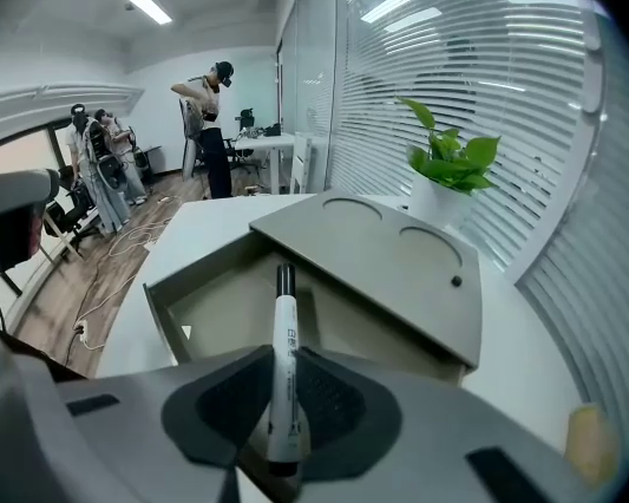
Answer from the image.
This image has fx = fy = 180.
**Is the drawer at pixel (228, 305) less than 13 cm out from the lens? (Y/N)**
N.

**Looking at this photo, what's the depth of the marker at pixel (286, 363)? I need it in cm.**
Approx. 10.1 cm.

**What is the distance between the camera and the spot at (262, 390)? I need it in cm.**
Approx. 8.6 cm.

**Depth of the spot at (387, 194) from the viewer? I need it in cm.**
Approx. 63.4 cm.

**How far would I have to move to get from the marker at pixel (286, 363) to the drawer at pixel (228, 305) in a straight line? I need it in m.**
Approx. 0.092 m.

